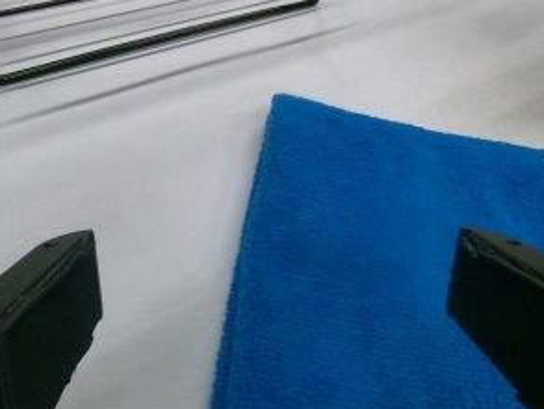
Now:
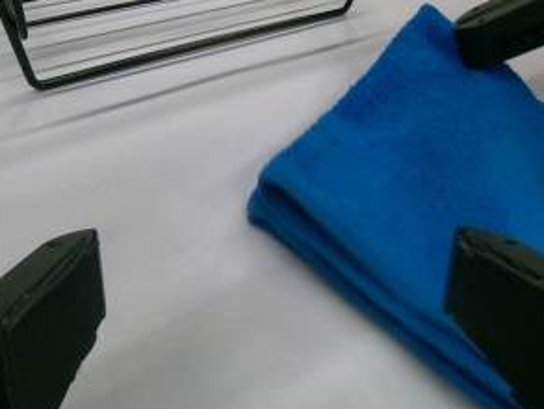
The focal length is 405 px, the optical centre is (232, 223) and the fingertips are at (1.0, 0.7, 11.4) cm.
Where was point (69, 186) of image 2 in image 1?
[31, 186]
